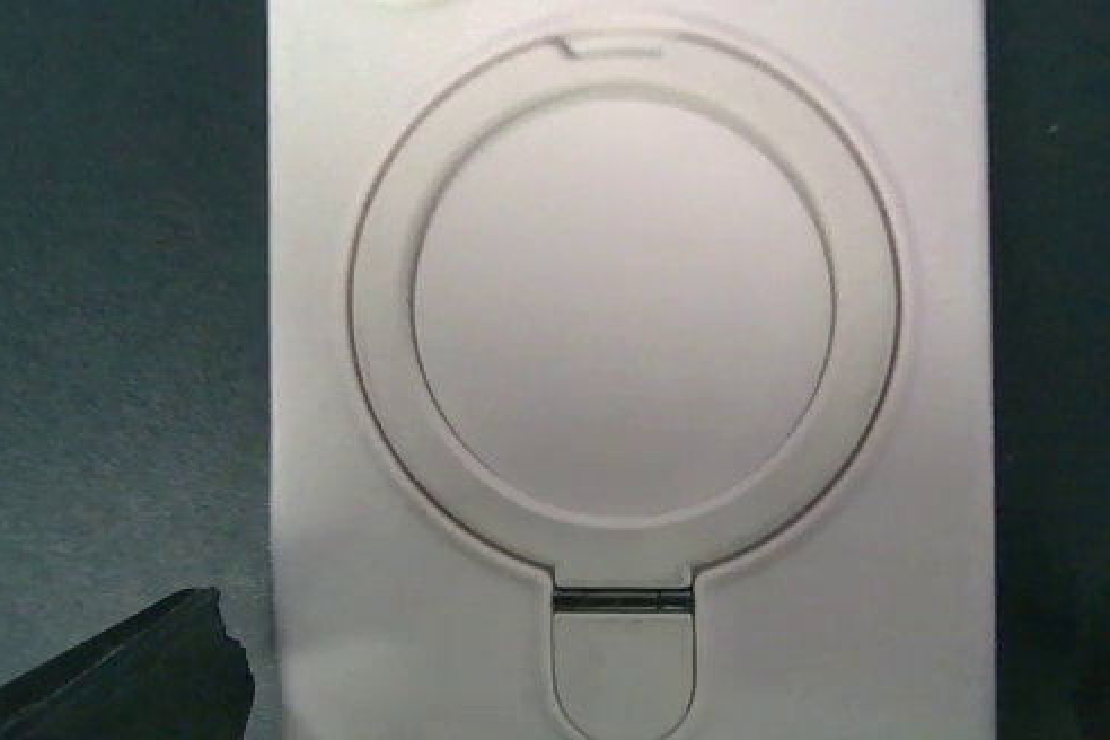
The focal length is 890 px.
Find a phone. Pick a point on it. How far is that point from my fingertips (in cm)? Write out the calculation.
Where the fingertips would meet: pixel (659, 635), depth ≈ 9.6 cm
Phone: pixel (635, 425), depth ≈ 9.0 cm
Ahead = object depth − fingertip depth = 9.0 − 9.6 = -0.6 cm
Right of the fingertips ≈ -0.3 cm
Down from the fingertips ≈ -2.3 cm
Distance = √(ahead² + right² + down²) = √((-0.6)² + (-0.3)² + (-2.3)²) = 2.4 cm
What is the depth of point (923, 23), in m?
0.088
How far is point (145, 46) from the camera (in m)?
0.105
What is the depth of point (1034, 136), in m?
0.099
